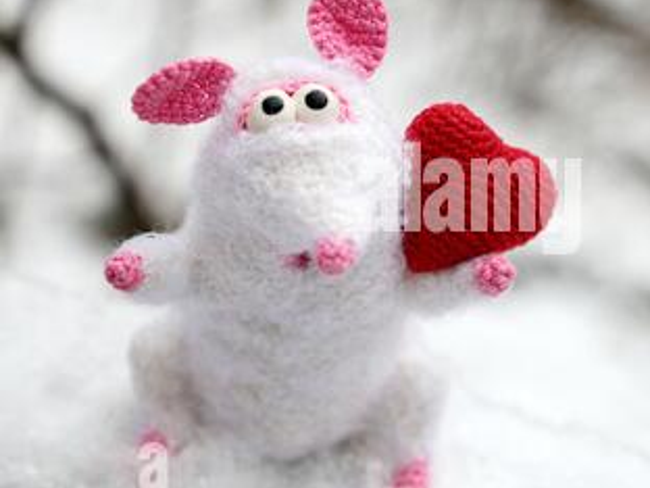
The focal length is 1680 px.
Prompt: How much extra depth does pixel (21, 416) have over the white knitted toy rat at (313, 249) (millimeters)?
Response: 61 millimeters.

Prompt: Tell me the distance from the camera to pixel (3, 449). Report lengths in millimeters.
Response: 429 millimeters.

Prompt: Any idea how far the white knitted toy rat at (313, 249) is from the red knitted heart at (488, 190) (millimeters)?
Response: 43 millimeters.

Prompt: please estimate depth for the red knitted heart
Report lengths in millimeters.
Response: 389 millimeters.

Prompt: Please compute the straight-line distance between pixel (240, 94) and pixel (217, 165). Report lengths in millimeters.
Response: 17 millimeters.

Prompt: I want to know how far pixel (240, 94) is from the camera. Report lengths in millimeters.
Response: 387 millimeters.

Prompt: What distance separates pixel (217, 165) from the camera (millimeters)?
Response: 385 millimeters.

